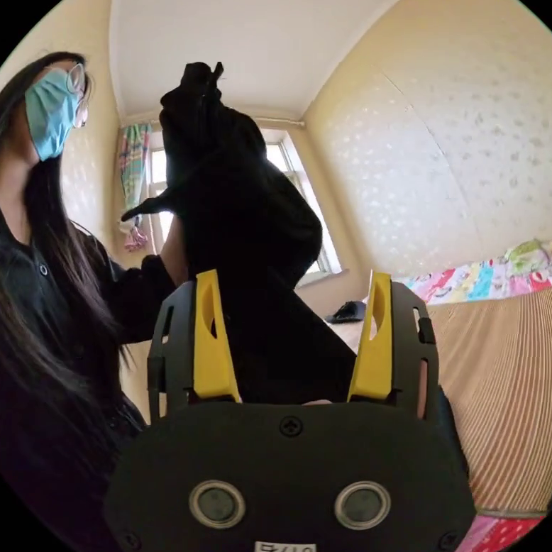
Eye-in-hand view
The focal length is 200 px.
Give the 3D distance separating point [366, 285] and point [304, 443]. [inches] approximately 98.5 inches
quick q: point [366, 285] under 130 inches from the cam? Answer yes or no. yes
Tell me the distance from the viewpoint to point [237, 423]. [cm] approximately 4.5 centimetres
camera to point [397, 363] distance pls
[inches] approximately 2.4 inches
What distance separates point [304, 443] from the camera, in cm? approximately 4.0 centimetres
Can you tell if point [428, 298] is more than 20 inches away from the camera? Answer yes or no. yes
